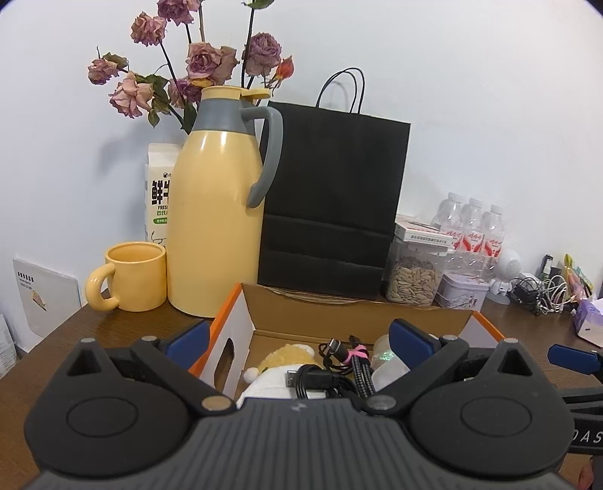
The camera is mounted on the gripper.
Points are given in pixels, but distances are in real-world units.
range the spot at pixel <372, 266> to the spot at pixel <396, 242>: 5.9 cm
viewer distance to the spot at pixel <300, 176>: 45.9 cm
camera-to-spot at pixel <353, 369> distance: 20.5 cm
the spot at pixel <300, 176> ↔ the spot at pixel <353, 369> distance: 33.7 cm
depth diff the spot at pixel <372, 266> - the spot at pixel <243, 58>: 13.7 cm
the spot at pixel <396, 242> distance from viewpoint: 46.5 cm
